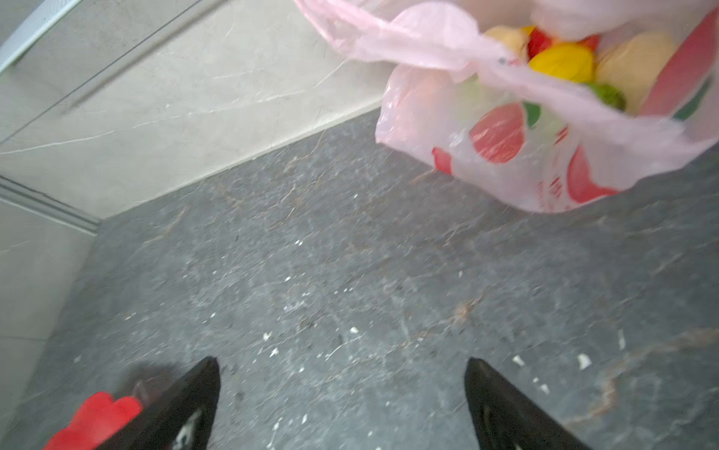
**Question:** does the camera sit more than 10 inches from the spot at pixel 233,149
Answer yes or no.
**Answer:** Yes

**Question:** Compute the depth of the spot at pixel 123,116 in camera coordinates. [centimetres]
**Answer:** Roughly 47.0 centimetres from the viewpoint.

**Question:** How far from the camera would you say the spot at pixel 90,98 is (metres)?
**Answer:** 0.441 metres or so.

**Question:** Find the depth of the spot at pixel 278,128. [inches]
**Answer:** The camera is 20.1 inches from the spot at pixel 278,128.

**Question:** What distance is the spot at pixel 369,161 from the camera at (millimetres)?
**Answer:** Approximately 397 millimetres.

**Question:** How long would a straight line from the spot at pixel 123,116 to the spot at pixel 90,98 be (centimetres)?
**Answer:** About 4.8 centimetres.

